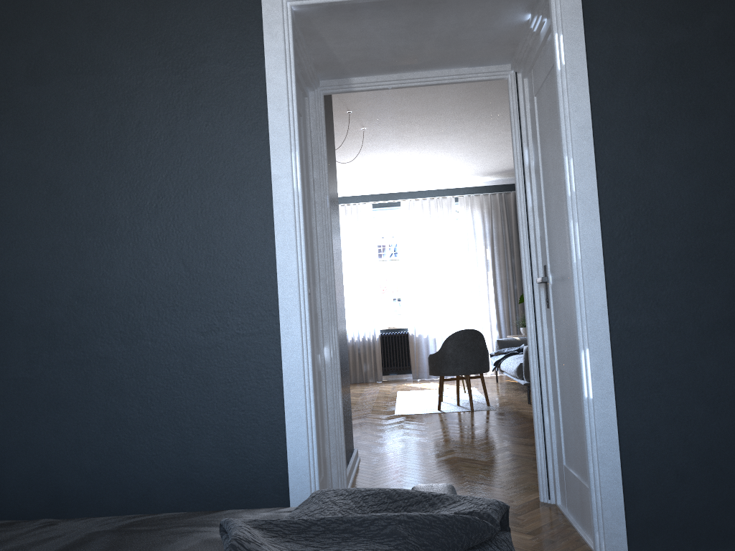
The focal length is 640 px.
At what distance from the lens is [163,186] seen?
241 cm

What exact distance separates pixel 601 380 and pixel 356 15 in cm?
175

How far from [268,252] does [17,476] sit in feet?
4.15

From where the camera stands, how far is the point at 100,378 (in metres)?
2.39

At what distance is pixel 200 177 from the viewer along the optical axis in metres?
2.40

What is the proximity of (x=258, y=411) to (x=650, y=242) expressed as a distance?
1547 millimetres

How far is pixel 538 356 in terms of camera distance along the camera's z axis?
10.5 feet

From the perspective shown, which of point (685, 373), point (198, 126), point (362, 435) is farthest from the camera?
point (362, 435)

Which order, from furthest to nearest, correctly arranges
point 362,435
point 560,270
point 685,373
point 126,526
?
point 362,435 → point 560,270 → point 685,373 → point 126,526

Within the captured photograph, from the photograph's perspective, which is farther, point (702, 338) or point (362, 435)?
point (362, 435)

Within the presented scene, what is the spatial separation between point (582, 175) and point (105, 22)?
1893 mm

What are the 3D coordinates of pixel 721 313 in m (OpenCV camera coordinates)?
(1.26, 0.10, 2.26)

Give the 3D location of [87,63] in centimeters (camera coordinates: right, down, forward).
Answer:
(-108, -86, 245)

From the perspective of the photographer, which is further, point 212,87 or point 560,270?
point 560,270

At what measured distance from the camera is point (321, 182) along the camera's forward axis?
3.31 metres

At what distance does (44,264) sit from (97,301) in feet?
0.84

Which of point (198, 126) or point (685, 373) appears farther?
point (198, 126)

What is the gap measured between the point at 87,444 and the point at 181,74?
1.44 meters

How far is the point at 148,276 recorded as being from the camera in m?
2.39

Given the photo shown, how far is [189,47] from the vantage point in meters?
2.43

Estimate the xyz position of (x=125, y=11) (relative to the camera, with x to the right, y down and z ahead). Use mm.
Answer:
(-931, -1056, 2453)

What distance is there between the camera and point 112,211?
242 centimetres

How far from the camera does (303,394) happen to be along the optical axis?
231 centimetres
